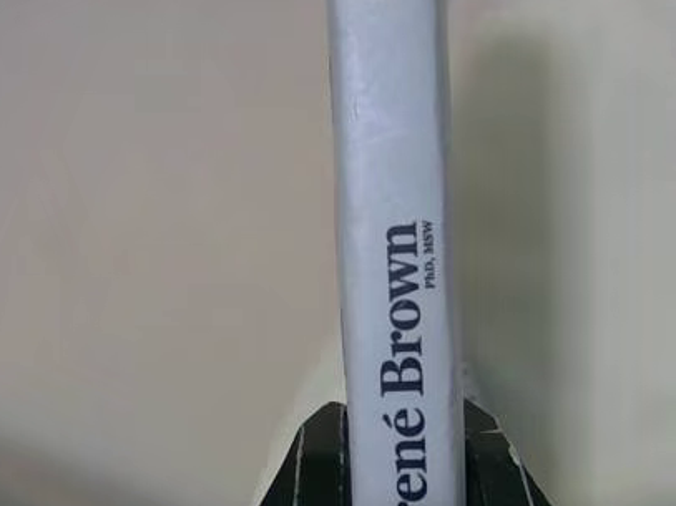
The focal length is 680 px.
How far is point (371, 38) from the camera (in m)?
0.077
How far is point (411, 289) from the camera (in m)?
0.073
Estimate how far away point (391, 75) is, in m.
0.076
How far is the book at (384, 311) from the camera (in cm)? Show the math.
Real size ≈ 1.2 cm
Edges: (342, 312), (453, 311)
Size in pixels = √((453 − 342)² + (312 − 311)²) = 111 px
Distance from the camera = focal length × real size / size in pixels = 680 × 1.2 / 111 = 7.4 cm
